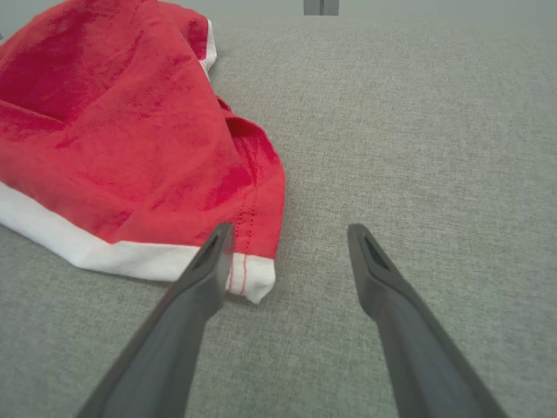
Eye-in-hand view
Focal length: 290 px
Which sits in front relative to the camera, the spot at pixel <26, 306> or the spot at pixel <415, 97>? The spot at pixel <26, 306> is closest.
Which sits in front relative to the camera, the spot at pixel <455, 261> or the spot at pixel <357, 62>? The spot at pixel <455, 261> is nearer.
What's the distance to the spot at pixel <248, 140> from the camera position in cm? Approximately 16.1 centimeters.
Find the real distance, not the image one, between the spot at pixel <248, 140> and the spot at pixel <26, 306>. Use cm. Just about 13.9 centimeters.
